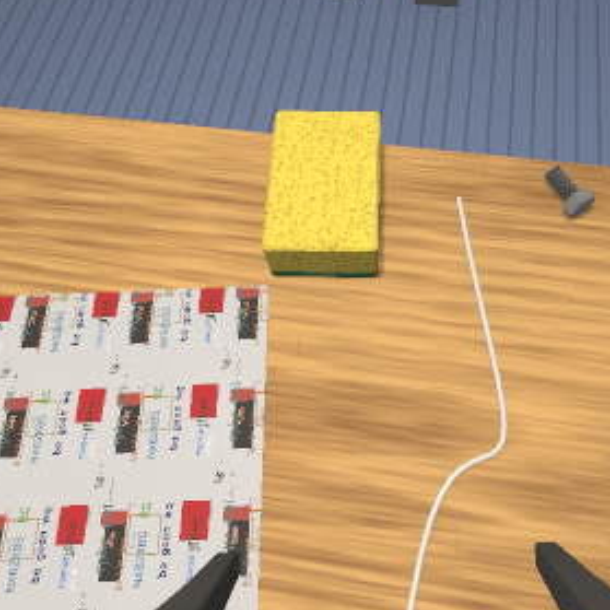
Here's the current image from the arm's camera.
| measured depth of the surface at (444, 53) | 139 cm |
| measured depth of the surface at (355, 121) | 37 cm |
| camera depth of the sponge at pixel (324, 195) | 35 cm |
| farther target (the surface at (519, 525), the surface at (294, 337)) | The surface at (294, 337) |
